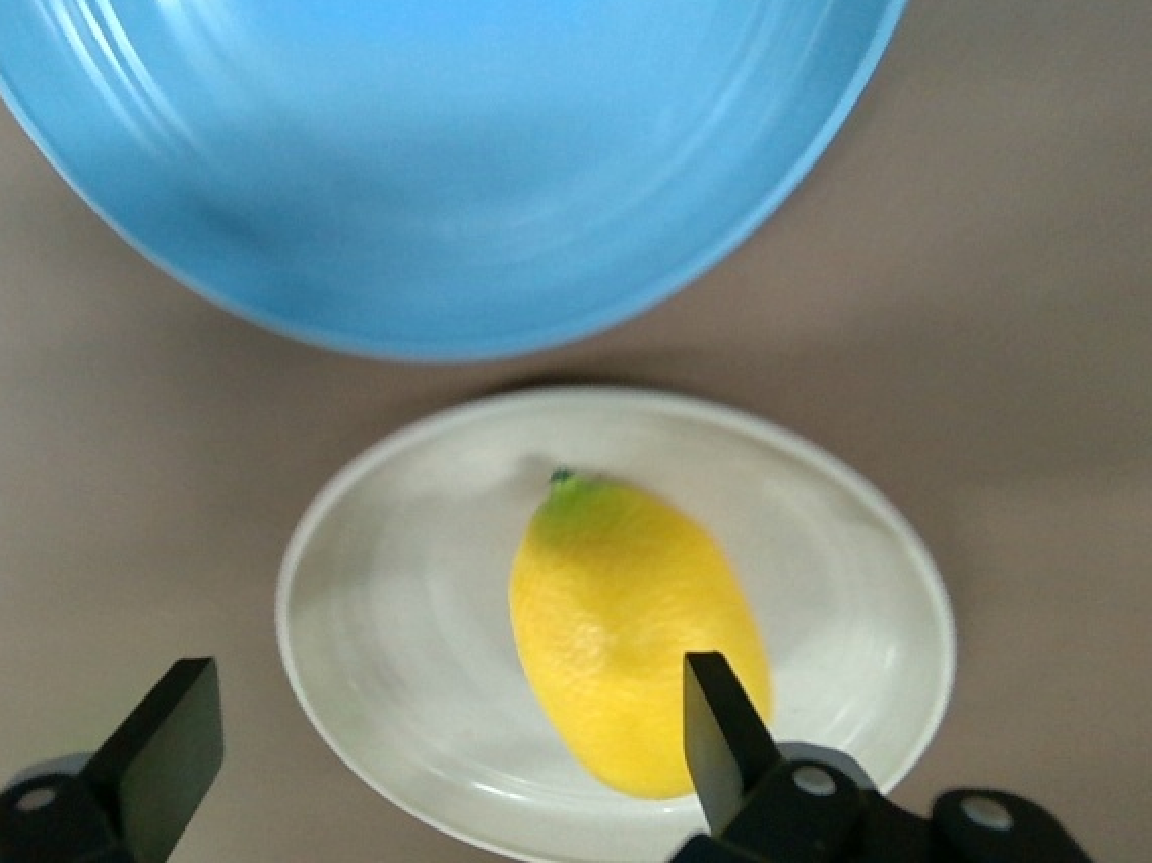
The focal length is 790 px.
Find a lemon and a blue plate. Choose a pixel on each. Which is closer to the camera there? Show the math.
Lemon: pixel (620, 583), depth ~ 20.6 cm
Blue plate: pixel (431, 122), depth ~ 18.5 cm
Comparison: 18.5 < 20.6
Closer to the camera: blue plate
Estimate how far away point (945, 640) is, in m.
0.214
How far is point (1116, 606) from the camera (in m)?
0.233
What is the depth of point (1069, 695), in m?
0.252
